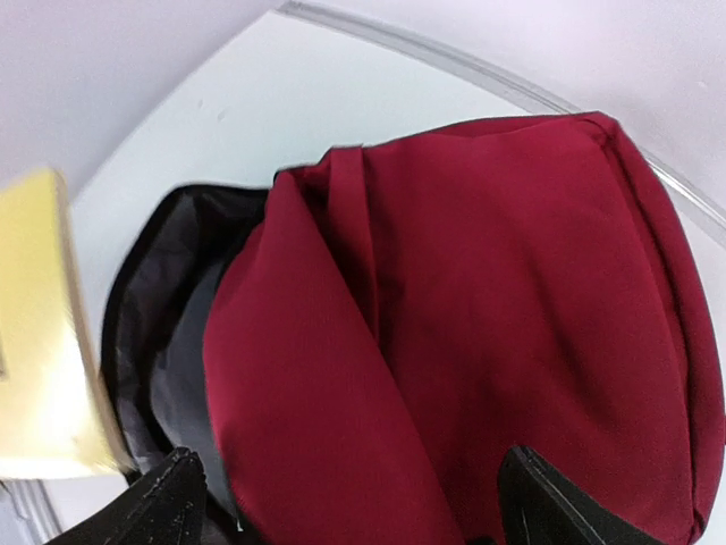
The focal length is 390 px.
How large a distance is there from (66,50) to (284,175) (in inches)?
18.04

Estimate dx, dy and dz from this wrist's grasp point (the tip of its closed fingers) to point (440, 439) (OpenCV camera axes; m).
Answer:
(0.036, 0.022, 0.065)

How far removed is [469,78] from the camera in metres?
0.370

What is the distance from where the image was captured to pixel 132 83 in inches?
18.93

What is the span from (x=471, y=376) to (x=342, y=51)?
16.72 inches

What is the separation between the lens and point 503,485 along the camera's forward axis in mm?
92

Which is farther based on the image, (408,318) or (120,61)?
(120,61)

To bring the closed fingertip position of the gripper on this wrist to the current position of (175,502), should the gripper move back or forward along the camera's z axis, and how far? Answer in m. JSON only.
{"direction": "back", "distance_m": 0.022}

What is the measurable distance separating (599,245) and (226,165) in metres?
0.379

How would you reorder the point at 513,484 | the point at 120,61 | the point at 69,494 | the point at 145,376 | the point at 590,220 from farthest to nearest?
1. the point at 120,61
2. the point at 69,494
3. the point at 145,376
4. the point at 590,220
5. the point at 513,484

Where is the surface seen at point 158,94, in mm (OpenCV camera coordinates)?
(-313, -284, 524)

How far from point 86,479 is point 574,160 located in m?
0.535

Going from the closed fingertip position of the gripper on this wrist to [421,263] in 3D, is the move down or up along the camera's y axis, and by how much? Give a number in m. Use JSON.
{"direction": "up", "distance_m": 0.056}

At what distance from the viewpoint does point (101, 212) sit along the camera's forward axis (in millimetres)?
465

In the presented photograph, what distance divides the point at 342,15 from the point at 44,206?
50.9cm

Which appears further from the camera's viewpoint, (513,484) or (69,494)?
(69,494)

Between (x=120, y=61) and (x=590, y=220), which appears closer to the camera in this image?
(x=590, y=220)

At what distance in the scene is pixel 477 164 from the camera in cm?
20.3

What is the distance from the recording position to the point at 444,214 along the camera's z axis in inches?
7.78

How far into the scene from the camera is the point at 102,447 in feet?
0.451

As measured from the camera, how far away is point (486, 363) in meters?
0.167

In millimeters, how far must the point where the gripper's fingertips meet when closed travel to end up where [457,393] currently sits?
84

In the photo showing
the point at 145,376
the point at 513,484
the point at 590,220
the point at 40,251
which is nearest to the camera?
the point at 513,484

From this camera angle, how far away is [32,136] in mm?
409

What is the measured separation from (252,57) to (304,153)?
0.232 m

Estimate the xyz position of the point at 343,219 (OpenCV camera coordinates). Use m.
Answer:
(-0.006, -0.028, 0.199)

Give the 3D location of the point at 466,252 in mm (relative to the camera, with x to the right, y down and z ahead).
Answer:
(55, -10, 188)
